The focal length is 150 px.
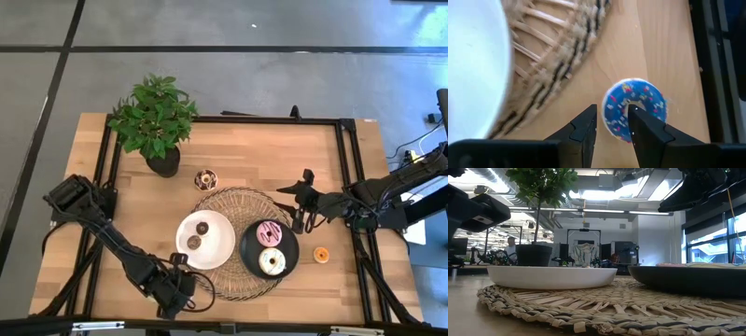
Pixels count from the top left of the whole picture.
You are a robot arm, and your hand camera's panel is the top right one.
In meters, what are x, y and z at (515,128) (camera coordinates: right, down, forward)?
(-0.066, 0.034, 0.118)

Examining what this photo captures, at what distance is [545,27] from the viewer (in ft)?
0.404

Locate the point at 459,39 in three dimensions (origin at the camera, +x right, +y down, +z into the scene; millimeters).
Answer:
(-106, -36, 115)

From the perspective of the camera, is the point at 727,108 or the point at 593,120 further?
the point at 727,108

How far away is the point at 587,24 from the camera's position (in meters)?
0.124

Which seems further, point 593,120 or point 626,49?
point 626,49

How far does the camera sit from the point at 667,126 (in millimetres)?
71

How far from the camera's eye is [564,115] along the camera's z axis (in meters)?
0.124

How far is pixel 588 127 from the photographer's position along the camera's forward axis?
2.79 inches

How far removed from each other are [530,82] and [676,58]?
0.124 m

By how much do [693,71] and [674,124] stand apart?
4.9 cm

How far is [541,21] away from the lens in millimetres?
123

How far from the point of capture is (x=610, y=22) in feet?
0.416

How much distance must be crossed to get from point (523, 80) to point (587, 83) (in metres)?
0.050

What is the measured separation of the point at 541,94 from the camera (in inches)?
4.65

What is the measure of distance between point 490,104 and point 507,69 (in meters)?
0.034

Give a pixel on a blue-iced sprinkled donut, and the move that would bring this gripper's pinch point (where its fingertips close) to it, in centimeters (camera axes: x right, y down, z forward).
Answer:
[641, 105], offset (2.0, -0.5, -0.3)

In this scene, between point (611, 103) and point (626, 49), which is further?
point (626, 49)
